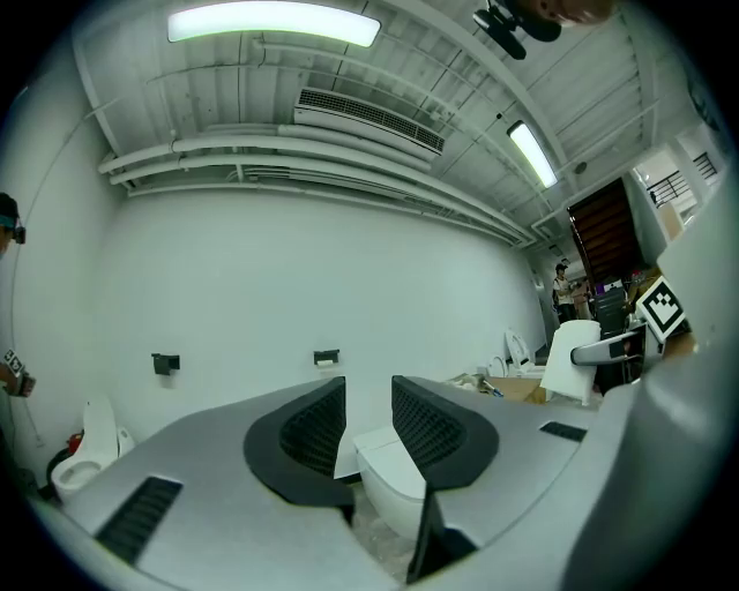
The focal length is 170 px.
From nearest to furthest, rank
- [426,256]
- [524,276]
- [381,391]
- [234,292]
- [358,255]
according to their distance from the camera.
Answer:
[234,292], [381,391], [358,255], [426,256], [524,276]

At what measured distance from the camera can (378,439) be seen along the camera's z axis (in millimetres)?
988

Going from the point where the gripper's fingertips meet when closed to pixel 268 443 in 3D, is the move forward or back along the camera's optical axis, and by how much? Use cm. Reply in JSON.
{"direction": "back", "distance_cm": 6.4}

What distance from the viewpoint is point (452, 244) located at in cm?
216.0

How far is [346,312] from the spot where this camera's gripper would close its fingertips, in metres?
1.298

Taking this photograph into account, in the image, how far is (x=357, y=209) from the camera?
1711 millimetres

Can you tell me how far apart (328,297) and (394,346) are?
70.0cm

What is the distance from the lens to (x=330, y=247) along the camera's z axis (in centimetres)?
148.9

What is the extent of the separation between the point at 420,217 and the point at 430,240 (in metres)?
0.340

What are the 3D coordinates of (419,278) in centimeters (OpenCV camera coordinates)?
(51.6, -15.7, 176.6)

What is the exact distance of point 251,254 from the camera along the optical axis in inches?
47.98

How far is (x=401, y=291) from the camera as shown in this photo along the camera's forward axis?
1.638 m

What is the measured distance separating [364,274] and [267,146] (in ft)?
4.318

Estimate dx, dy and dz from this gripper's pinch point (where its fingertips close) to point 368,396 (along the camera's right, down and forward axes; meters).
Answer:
(-0.017, 0.766, 1.158)

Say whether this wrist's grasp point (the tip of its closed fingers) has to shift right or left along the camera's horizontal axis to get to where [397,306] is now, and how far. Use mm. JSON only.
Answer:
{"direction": "right", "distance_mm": 246}

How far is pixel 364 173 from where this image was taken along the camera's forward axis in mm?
1389

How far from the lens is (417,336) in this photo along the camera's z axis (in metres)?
1.576

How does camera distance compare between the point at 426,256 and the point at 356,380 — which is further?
the point at 426,256

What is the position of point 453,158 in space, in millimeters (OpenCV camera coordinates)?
(962, -1570, 1605)

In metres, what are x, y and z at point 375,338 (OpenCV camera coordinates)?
(0.048, 0.375, 1.418)

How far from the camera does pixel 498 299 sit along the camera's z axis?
228.2 cm

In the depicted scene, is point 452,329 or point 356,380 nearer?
point 356,380

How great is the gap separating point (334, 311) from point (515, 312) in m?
2.939

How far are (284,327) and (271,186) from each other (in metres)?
1.251

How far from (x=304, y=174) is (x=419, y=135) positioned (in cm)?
110.4

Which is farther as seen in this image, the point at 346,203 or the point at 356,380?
the point at 346,203

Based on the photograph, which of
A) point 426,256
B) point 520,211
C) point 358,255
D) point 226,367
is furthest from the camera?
point 520,211
